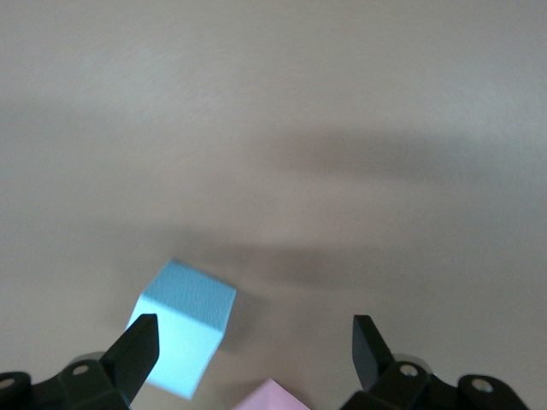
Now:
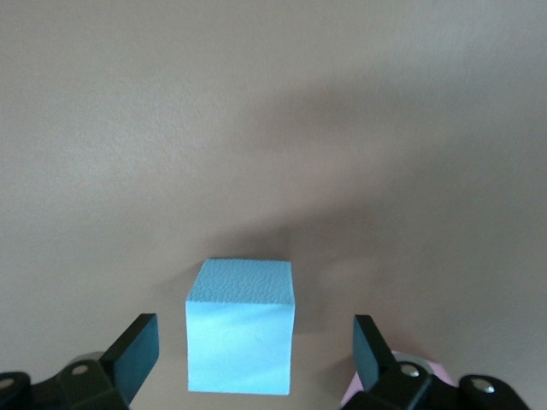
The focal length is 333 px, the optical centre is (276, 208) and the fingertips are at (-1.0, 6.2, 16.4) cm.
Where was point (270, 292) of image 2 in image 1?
[209, 312]
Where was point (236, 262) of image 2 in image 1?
[193, 273]
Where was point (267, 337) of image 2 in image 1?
[191, 348]
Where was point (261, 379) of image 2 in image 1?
[175, 382]
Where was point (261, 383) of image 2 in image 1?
[175, 385]
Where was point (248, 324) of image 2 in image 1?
[182, 332]
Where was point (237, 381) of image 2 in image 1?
[159, 378]
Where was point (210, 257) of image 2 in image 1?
[174, 259]
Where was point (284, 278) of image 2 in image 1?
[225, 303]
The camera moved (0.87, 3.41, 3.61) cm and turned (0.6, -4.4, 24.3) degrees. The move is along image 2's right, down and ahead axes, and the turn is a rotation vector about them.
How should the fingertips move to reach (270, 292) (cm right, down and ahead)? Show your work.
In image 1: (209, 312)
Lens distortion: small
Corrected for the turn = (209, 312) rotated by (-0.6, 4.4, -24.3) degrees = (283, 328)
Disparity in y = 328 - 292 = 36 px
Pixels from centre = 328 - 208 = 120 px
Depth = (focal length · move down - pixels from centre · move ahead) / disparity = (333 · 3.41 - 120 · 3.61) / 36 = (1135.53 - 433.2) / 36 = 702.33 / 36 = 19.5 cm
Right of the camera = (x - centre x) · depth / focal length = (270 - 276) · 19.5 / 333 = -0.4 cm
Down from the camera = (y - centre y) · depth / focal length = (292 - 208) · 19.5 / 333 = 4.9 cm
Offset = (right, down, depth) - fingertips = (-0.4, 4.9, 19.5) - (-1.0, 6.2, 16.4) = (0.6, -1.3, 3.1) cm
Between the fingers? no
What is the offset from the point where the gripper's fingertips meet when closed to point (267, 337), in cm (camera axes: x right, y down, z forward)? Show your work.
In image 1: (191, 348)
Lens distortion: small
Corrected for the turn = (191, 348) rotated by (-0.6, 4.4, -24.3) degrees = (282, 368)
Disparity in y = 368 - 337 = 31 px
Pixels from centre = 368 - 208 = 160 px
Depth = (focal length · move down - pixels from centre · move ahead) / disparity = (333 · 3.41 - 160 · 3.61) / 31 = (1135.53 - 577.6) / 31 = 557.93 / 31 = 18.0 cm
Right of the camera = (x - centre x) · depth / focal length = (267 - 276) · 18.0 / 333 = -0.5 cm
Down from the camera = (y - centre y) · depth / focal length = (337 - 208) · 18.0 / 333 = 7.0 cm
Offset = (right, down, depth) - fingertips = (-0.5, 7.0, 18.0) - (-1.0, 6.2, 16.4) = (0.5, 0.8, 1.6) cm
Between the fingers? no
